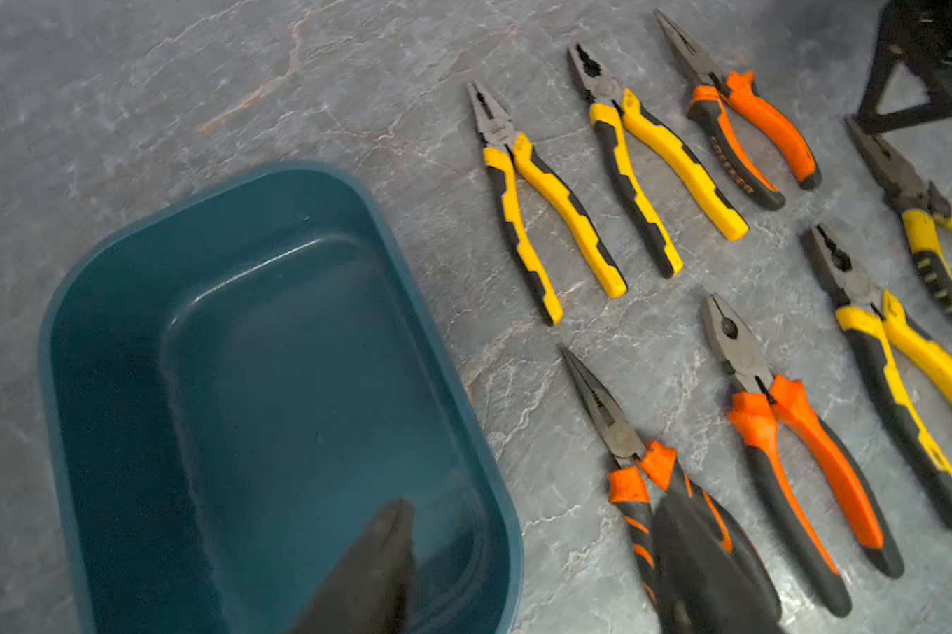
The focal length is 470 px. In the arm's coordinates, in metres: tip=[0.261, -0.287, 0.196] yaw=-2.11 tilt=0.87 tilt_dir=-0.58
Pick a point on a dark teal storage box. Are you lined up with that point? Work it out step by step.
Dark teal storage box: pixel (253, 393)
Where the gripper would land, going straight down: (511, 497)
Gap right in the picture ≈ -0.148 m
Gap up in the picture ≈ 0.049 m
Picture right, in the arm's axes = (cos(yaw), sin(yaw)) = (cos(-2.11), sin(-2.11)) = (-0.513, -0.858)
Picture up, in the arm's axes = (-sin(yaw), cos(yaw)) = (0.858, -0.513)
Move = gap right × picture right + gap up × picture up = -0.148 × (-0.513, -0.858) + 0.049 × (0.858, -0.513) = (0.118, 0.102) m
Target = tip + move = (0.261, -0.287) + (0.118, 0.102) = (0.379, -0.185) m
Distance to move = √(0.118² + 0.102²) = 0.156 m
Lined up (within 0.02 m)? 0.156 ≥ 0.02, so no
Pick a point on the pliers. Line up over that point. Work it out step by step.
Pliers: pixel (715, 90)
Where the gripper would land, going straight down: (511, 497)
Gap right in the picture ≈ 0.143 m
Gap up in the picture ≈ 0.242 m
Picture right, in the arm's axes = (cos(yaw), sin(yaw)) = (cos(-2.11), sin(-2.11)) = (-0.513, -0.858)
Picture up, in the arm's axes = (-sin(yaw), cos(yaw)) = (0.858, -0.513)
Move = gap right × picture right + gap up × picture up = 0.143 × (-0.513, -0.858) + 0.242 × (0.858, -0.513) = (0.134, -0.247) m
Target = tip + move = (0.261, -0.287) + (0.134, -0.247) = (0.395, -0.534) m
Distance to move = √(0.134² + (-0.247)²) = 0.281 m
Lined up before the move (within 0.02 m)? 0.281 ≥ 0.02, so no
